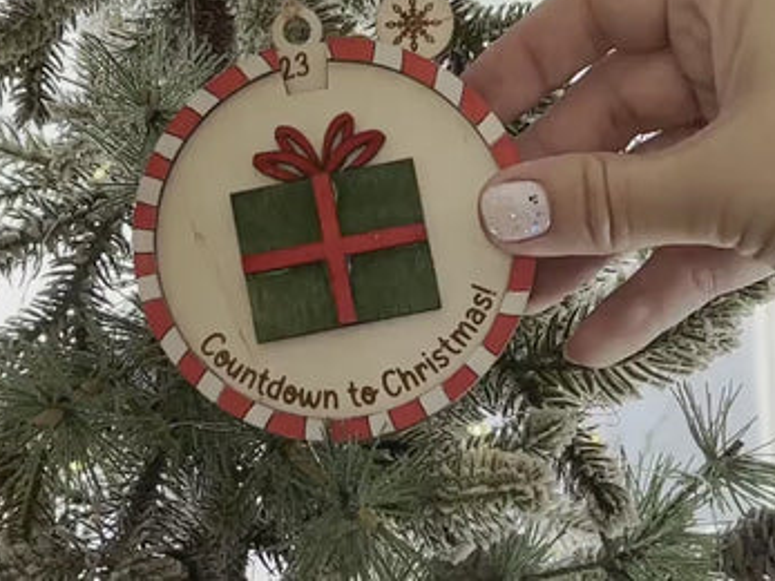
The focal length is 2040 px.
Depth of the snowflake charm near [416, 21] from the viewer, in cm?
46.5cm from the camera.

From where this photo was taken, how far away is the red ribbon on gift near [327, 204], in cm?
The depth is 46.2cm.

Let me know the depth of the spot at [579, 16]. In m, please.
The spot at [579, 16] sits about 0.504m away.

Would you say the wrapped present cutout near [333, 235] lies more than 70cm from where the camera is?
no

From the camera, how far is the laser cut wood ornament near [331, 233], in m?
Roughly 0.464m from the viewpoint.

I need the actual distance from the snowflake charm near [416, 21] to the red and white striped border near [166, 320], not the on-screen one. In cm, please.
About 8.9cm, straight-line.

